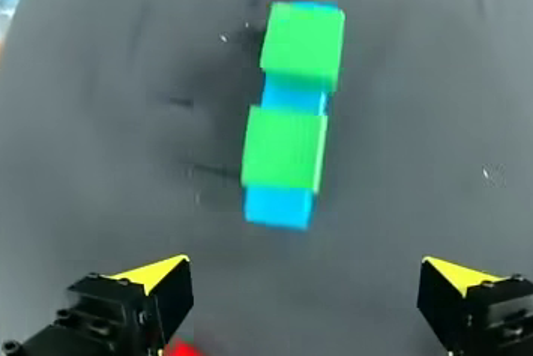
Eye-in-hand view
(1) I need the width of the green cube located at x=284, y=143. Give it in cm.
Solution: 3.0
